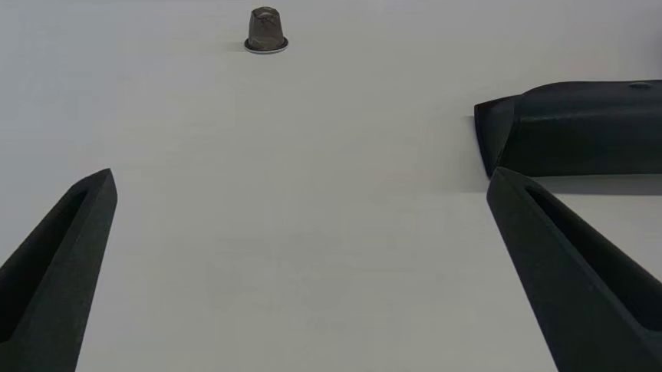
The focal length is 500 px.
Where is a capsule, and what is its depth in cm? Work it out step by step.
Pixel: (267, 30)
Opposite edges: (266, 6), (266, 53)
Size in the image = 53 - 6 = 47 px
Physical size ≈ 3.5 cm
Distance = focal length × physical size / size in the image = 500 × 3.5 / 47 = 37.2 cm
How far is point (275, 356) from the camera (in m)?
0.197
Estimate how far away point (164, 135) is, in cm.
31.5
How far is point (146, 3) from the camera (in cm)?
49.2
